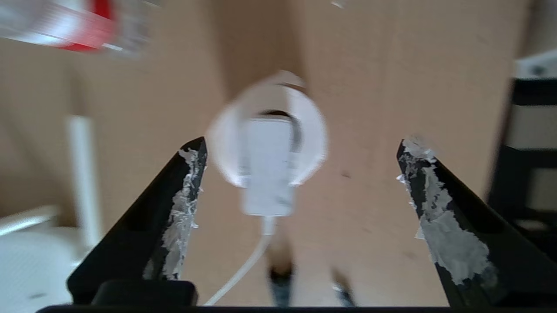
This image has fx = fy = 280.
Find the distance between the adapter located at [266, 168] and the camera. [centimeters] Tell me briefly.

The adapter located at [266, 168] is at a depth of 18.0 centimetres.

Find the distance between the spot at [489, 28] and the camera. [centimeters] Tell me briefly.

The spot at [489, 28] is at a depth of 27.9 centimetres.

Find the distance between the spot at [19, 129] and the camera. [centimeters] Tell me briefly.

The spot at [19, 129] is at a depth of 33.2 centimetres.

Find the distance between the spot at [449, 151] and the camera. [centimeters] Tell me briefly.

The spot at [449, 151] is at a depth of 30.7 centimetres.

